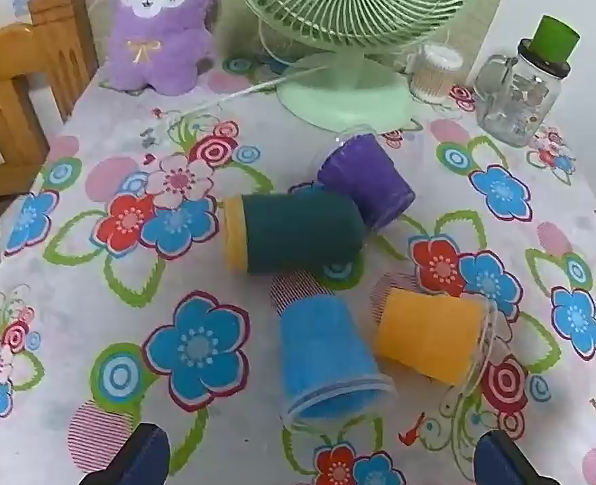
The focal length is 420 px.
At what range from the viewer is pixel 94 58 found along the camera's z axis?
52.5cm

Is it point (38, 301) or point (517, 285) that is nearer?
point (38, 301)

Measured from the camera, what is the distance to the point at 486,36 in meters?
0.523

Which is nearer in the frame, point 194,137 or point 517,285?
point 517,285

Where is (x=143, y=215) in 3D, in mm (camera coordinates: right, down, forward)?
(-149, -30, 382)

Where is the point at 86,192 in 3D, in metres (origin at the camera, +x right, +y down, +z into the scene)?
(-0.219, -0.060, 0.394)

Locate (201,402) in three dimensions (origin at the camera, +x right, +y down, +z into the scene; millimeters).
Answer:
(-73, 116, 286)

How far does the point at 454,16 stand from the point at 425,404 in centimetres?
34.8

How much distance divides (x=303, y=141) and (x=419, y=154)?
0.447ft

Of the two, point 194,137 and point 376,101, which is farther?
point 376,101

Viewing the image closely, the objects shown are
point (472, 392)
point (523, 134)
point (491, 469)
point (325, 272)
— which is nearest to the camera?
point (491, 469)

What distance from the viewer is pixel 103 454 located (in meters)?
0.251

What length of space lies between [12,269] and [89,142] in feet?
0.583

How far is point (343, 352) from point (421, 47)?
1.478ft

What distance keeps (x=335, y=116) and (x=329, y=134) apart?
0.024 meters

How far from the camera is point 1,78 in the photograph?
49.1 centimetres

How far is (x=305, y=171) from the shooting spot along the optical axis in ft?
1.419

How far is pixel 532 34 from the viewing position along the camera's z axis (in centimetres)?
50.5

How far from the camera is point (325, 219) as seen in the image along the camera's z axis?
12.88 inches

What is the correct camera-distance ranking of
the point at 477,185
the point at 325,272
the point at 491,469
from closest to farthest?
the point at 491,469 → the point at 325,272 → the point at 477,185

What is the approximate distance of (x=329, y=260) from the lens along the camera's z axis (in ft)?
1.076

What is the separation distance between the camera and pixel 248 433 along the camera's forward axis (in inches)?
10.84

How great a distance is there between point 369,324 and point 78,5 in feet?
1.785
